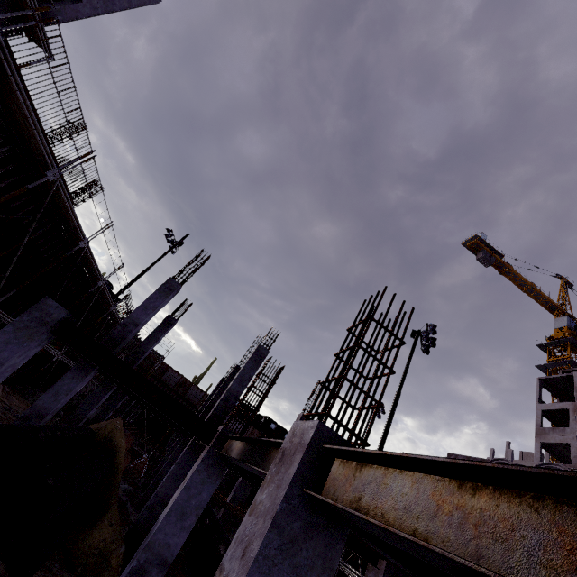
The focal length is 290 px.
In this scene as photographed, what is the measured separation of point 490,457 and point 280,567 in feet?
264

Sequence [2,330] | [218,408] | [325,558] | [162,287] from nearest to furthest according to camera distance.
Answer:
[325,558]
[2,330]
[218,408]
[162,287]

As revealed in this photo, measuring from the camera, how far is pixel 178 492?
6.06 m

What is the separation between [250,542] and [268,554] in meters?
0.23

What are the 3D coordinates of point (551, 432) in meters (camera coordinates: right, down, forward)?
(29.29, 16.03, 32.16)

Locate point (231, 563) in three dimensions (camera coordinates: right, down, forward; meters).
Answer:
(-0.44, 2.13, 2.23)

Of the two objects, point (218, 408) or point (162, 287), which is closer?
point (218, 408)

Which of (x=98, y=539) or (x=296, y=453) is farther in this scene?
(x=98, y=539)

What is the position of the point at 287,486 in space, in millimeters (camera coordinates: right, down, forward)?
(-11, 1558, 2271)

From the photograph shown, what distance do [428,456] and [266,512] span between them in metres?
1.51

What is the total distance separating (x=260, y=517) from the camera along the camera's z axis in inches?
91.0

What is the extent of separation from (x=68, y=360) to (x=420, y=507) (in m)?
23.3

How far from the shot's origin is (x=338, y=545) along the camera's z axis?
221 centimetres

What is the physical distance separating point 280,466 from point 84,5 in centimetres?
1963

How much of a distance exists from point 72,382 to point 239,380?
5884mm

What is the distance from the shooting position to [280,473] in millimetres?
2514

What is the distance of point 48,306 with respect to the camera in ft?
21.2

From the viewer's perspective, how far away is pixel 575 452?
95.8ft

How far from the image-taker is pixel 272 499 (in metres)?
2.33

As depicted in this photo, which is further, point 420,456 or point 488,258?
point 488,258

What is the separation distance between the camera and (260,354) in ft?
42.4

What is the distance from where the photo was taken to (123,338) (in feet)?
36.9

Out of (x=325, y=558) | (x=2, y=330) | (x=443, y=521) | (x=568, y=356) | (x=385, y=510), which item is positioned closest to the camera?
(x=443, y=521)
